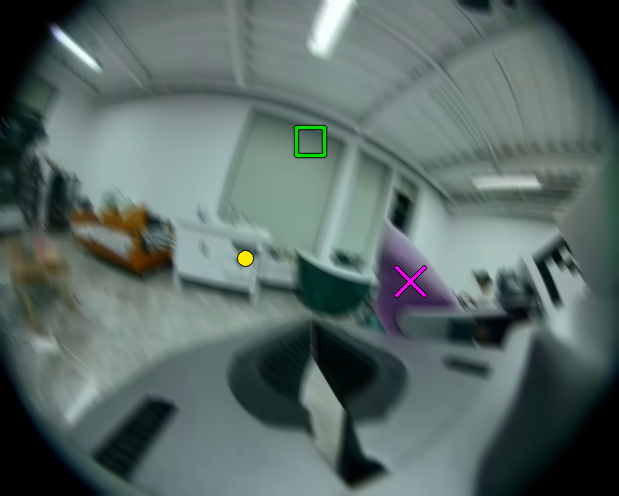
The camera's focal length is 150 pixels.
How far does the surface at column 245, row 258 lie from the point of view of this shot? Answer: around 126 cm
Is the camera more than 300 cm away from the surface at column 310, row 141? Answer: no
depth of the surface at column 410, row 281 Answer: around 13 cm
